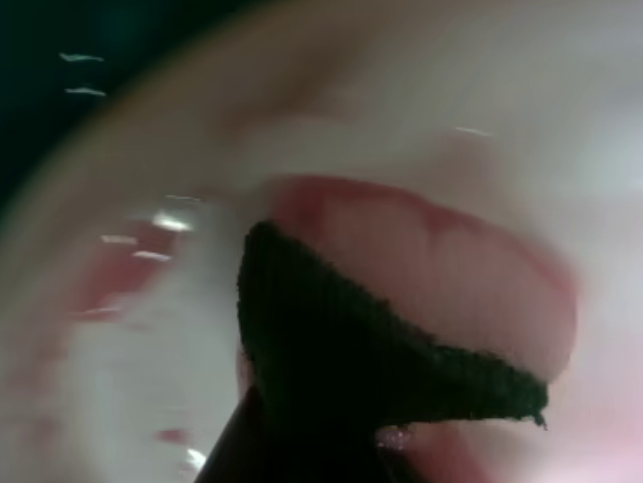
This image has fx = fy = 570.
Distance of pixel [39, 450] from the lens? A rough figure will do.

11 centimeters

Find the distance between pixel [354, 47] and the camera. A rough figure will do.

7 centimeters

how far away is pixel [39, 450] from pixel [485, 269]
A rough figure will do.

9 centimeters

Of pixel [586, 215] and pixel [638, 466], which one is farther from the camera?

pixel [638, 466]

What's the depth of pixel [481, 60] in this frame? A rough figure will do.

7 centimeters

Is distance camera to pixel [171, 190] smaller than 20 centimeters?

yep

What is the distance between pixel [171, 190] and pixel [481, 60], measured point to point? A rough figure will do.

5 centimeters

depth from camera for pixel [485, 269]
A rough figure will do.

8 centimeters

